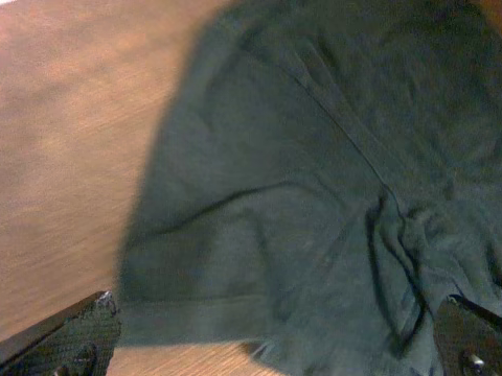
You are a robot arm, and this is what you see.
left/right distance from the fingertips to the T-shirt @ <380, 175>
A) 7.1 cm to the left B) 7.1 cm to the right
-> B
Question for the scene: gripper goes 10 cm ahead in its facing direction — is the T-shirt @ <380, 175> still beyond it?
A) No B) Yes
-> B
